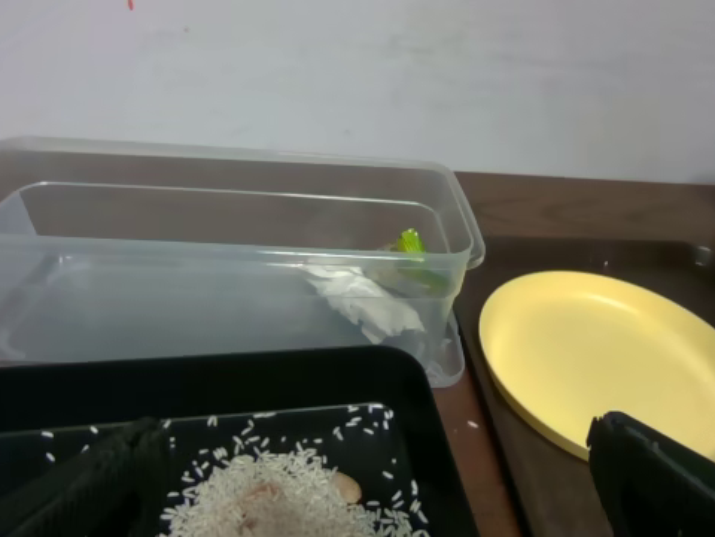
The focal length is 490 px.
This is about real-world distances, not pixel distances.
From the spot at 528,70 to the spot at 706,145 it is 269 mm.
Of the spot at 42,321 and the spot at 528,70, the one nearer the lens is the spot at 42,321.
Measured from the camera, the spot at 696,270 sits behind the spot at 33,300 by 175 mm.
